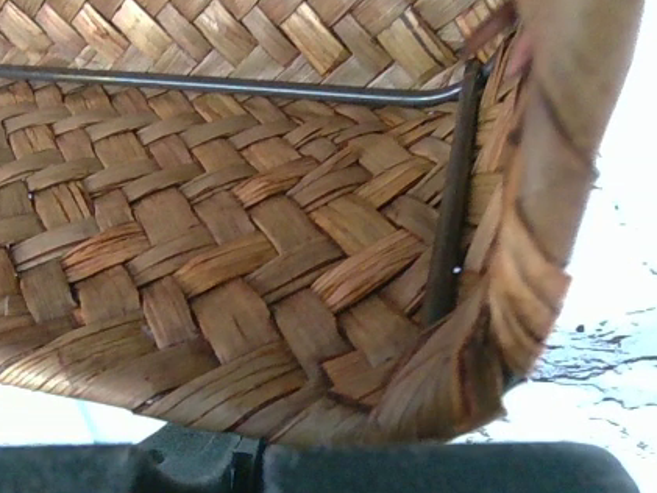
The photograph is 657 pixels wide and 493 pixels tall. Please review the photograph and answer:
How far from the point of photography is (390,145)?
0.10 metres

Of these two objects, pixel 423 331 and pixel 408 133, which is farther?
pixel 408 133

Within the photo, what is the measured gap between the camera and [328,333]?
0.220ft

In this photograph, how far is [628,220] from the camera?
4.67 inches

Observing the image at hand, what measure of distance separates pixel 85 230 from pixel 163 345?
29 mm

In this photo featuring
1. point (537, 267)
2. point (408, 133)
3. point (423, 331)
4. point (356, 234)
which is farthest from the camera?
point (408, 133)

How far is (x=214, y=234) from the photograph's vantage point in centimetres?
8.4

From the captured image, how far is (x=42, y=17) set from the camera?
0.12 meters

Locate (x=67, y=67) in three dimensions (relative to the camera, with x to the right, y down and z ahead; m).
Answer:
(-0.056, -0.038, 0.129)

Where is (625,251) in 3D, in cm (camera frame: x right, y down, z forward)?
(5.8, 0.1, 12.2)

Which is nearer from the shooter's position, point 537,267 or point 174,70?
point 537,267

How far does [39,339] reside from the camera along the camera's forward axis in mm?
70

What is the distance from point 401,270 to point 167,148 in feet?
0.17

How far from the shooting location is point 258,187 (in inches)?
3.60

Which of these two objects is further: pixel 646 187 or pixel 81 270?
pixel 646 187

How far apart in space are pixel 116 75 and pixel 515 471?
4.64 inches

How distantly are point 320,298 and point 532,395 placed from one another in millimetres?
89

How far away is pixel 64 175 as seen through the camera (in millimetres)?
100

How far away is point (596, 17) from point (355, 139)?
72 mm

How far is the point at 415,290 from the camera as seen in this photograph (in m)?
0.07

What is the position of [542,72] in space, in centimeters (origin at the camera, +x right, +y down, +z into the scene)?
(1.2, -1.0, 3.4)

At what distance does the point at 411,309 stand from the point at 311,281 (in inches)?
0.54

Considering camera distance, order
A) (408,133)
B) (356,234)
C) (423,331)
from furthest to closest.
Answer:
(408,133) → (356,234) → (423,331)
